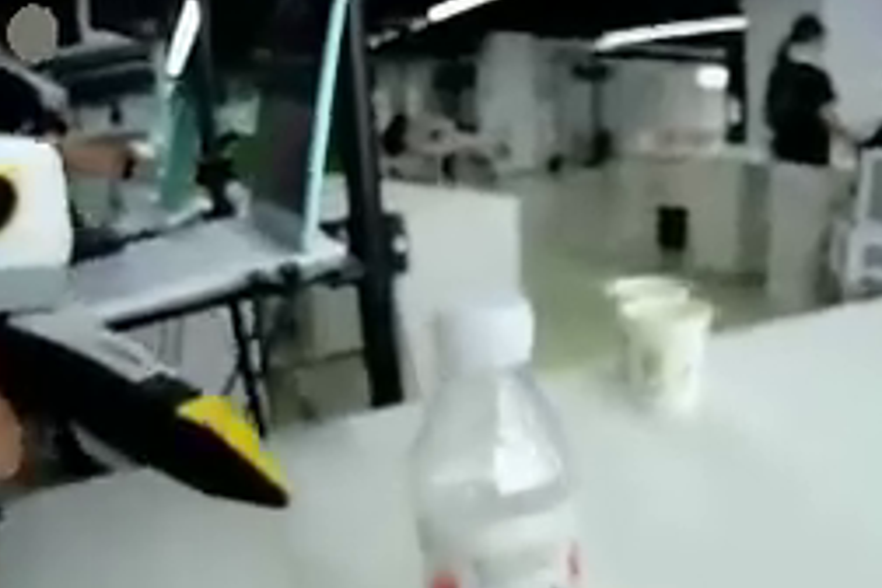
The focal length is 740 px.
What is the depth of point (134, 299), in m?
0.464
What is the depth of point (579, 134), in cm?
505.1
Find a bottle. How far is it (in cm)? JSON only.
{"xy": [495, 491], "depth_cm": 24.3}
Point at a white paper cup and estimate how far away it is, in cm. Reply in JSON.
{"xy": [666, 334], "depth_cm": 56.9}
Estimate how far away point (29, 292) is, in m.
0.229
